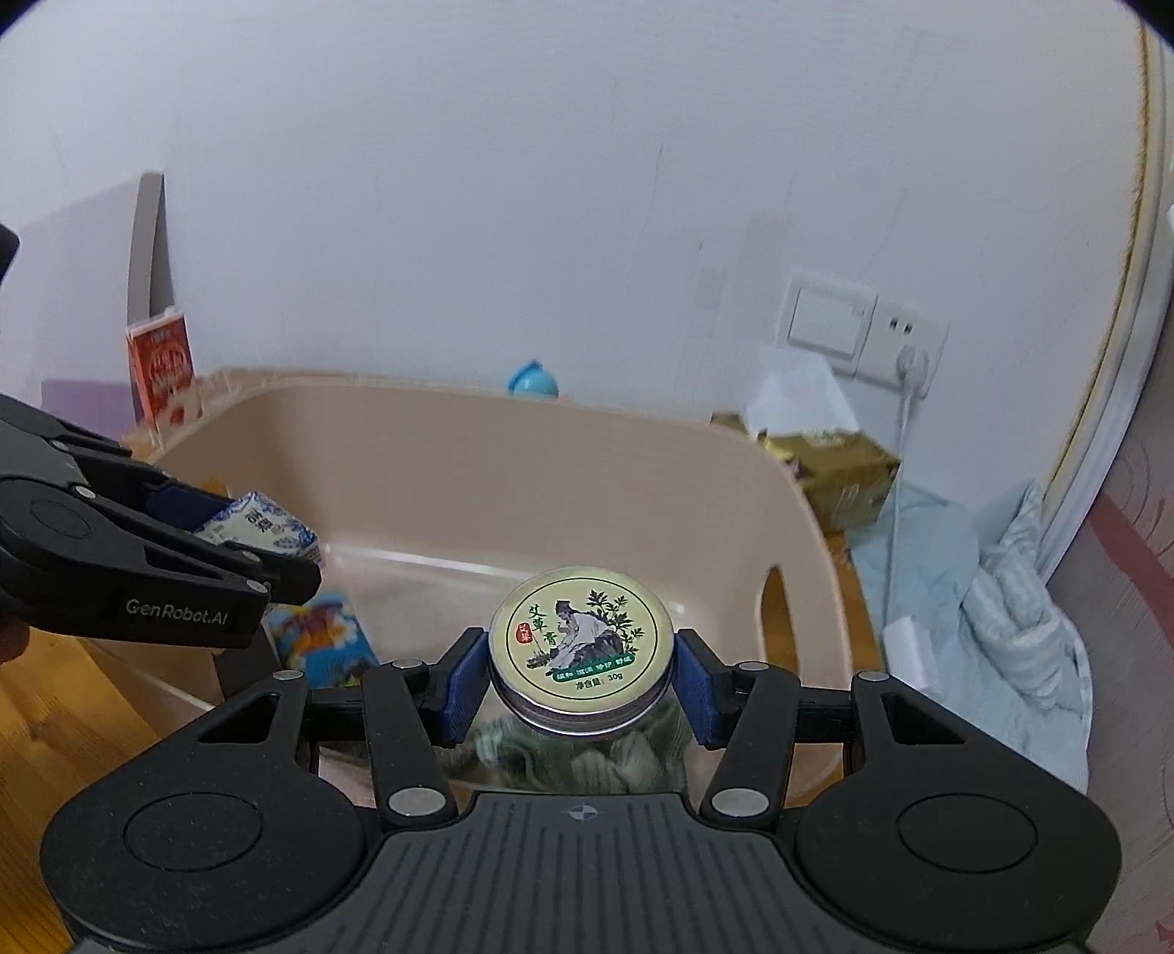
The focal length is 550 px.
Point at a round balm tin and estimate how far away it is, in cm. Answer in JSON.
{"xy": [580, 643], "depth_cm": 13.4}
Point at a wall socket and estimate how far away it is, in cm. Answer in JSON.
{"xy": [899, 326], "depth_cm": 44.5}
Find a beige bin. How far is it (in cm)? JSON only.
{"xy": [438, 498], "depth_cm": 31.6}
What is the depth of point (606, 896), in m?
0.043
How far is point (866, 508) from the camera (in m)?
0.402
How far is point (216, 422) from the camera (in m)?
0.245
